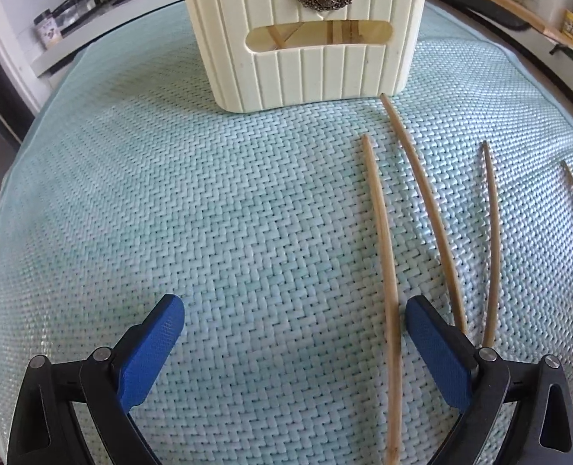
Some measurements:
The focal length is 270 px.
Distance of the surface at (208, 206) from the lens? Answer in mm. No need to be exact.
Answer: 151 mm
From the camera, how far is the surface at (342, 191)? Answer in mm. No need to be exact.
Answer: 146 mm
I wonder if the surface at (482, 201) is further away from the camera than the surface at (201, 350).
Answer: Yes
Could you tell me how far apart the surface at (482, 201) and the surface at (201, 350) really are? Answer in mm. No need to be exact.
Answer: 185 mm
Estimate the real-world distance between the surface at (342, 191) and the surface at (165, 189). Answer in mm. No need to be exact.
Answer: 111 mm
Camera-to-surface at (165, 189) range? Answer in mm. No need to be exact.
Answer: 159 mm
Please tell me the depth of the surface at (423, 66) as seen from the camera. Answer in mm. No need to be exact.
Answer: 207 mm
